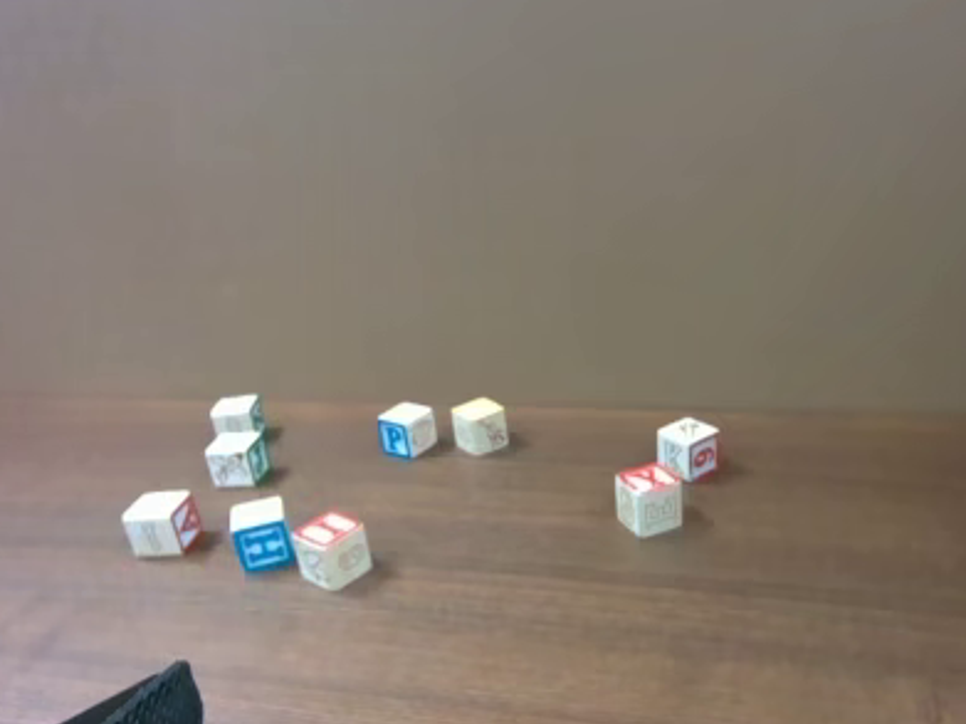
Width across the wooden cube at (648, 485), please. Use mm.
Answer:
39
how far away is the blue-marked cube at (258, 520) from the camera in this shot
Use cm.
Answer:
46.3
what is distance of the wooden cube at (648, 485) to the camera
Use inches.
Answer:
18.5
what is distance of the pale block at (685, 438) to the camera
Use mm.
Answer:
527
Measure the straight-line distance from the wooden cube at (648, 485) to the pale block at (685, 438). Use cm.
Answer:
6.9
